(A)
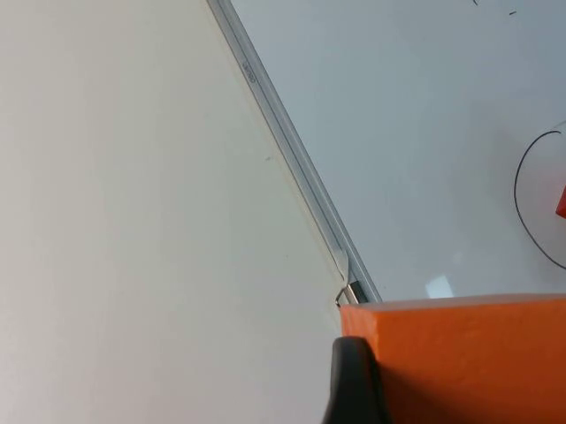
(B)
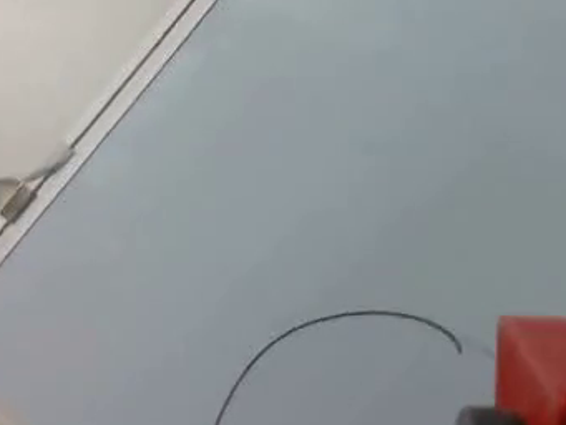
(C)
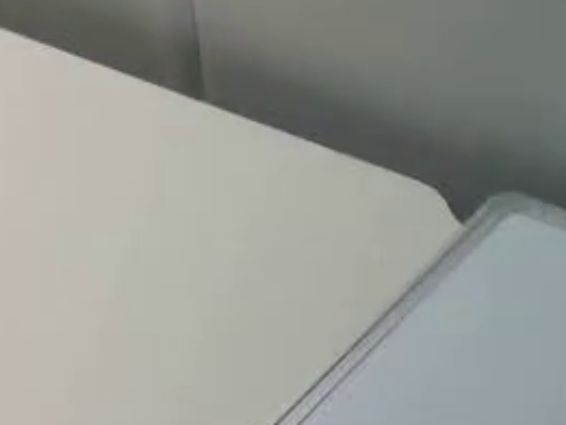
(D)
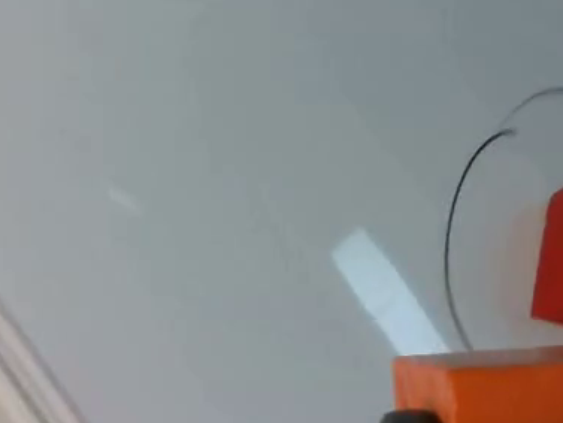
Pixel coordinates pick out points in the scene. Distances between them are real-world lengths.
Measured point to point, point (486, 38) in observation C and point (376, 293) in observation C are 185mm apart.
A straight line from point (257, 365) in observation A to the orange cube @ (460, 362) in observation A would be 289mm long.
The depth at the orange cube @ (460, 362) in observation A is 105mm.
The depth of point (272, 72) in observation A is 466mm.
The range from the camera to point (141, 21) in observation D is 368mm.
